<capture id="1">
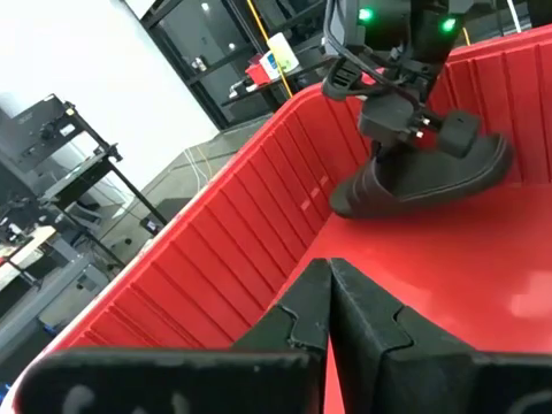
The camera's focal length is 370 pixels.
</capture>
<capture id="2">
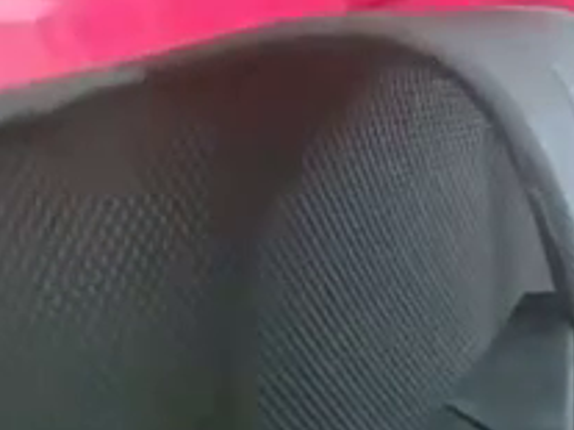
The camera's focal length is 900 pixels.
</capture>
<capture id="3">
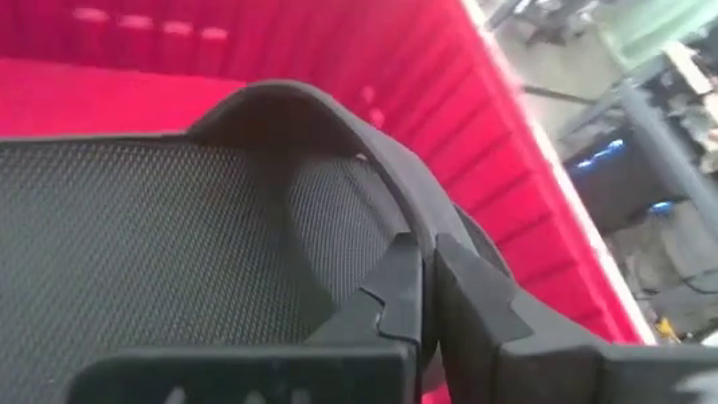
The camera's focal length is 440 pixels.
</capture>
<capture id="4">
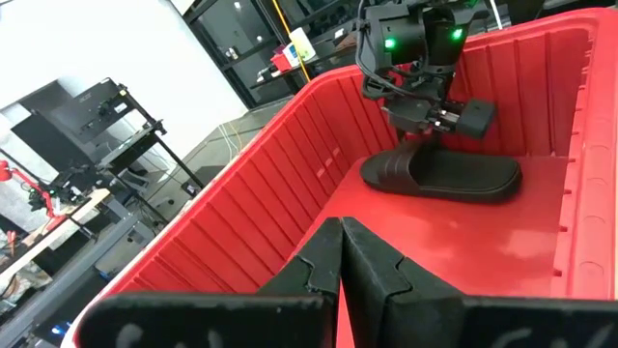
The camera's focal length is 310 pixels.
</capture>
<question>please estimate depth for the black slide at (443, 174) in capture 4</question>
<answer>51.1 centimeters</answer>
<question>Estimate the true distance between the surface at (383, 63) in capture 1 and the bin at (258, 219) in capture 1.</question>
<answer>27.3 centimeters</answer>
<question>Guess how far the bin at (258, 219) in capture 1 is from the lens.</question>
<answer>55.1 centimeters</answer>
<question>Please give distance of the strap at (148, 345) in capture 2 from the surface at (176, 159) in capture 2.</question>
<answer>2.5 centimeters</answer>
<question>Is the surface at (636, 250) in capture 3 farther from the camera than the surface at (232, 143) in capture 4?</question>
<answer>no</answer>
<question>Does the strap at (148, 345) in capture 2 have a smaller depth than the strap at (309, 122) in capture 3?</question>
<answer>yes</answer>
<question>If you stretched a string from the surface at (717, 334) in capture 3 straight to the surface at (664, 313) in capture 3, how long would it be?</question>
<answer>36.6 centimeters</answer>
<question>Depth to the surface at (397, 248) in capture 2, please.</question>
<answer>12.7 centimeters</answer>
